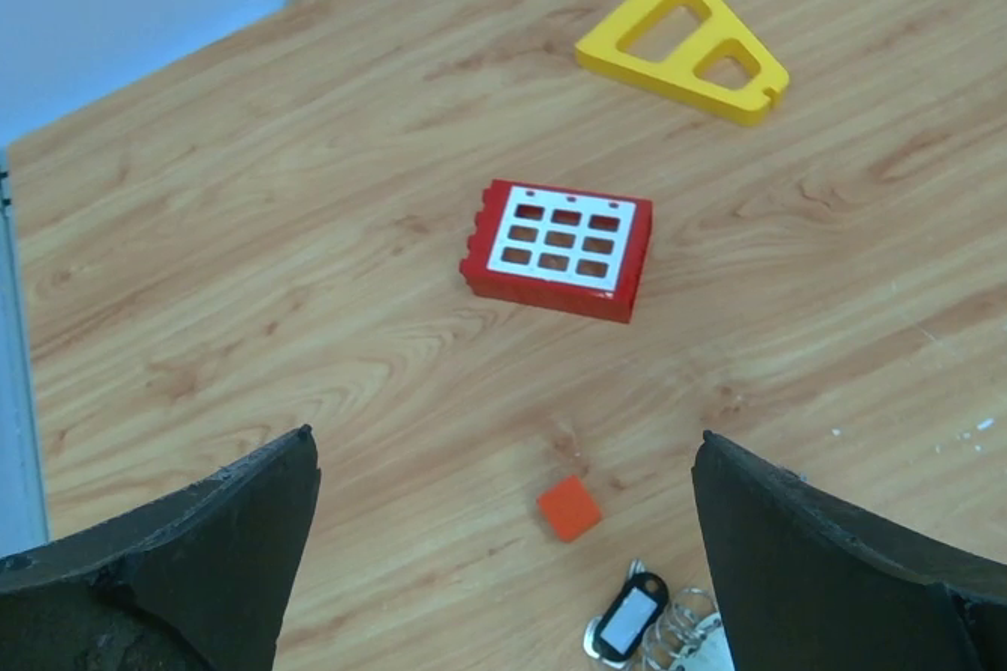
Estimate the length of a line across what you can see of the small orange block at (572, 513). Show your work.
True size ≈ 2.7 cm
Edge pixels: (554, 486), (584, 532)
Size in the image = √((584 - 554)² + (532 - 486)²) = 55 px
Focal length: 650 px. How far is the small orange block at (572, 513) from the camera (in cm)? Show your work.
Depth = focal length × true size / size in the image = 650 × 2.7 / 55 = 31.9 cm
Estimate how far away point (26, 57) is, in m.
0.491
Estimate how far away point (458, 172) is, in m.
0.434
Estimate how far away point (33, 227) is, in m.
0.496
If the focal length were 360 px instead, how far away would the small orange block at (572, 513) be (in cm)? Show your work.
Depth = focal length × true size / size in the image = 360 × 2.7 / 55 = 17.7 cm
